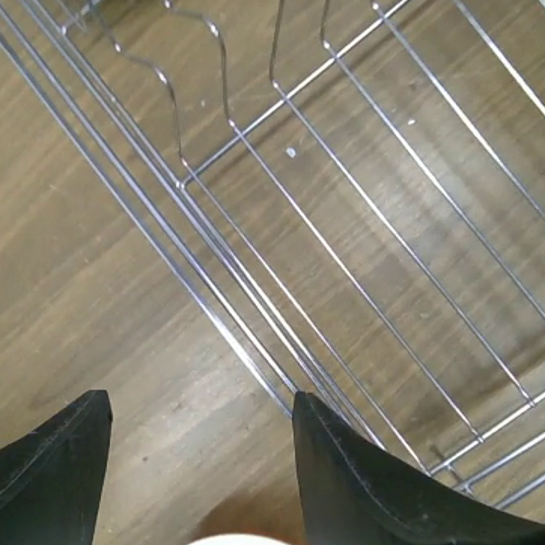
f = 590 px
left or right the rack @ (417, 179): right
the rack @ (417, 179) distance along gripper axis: 18.2 cm
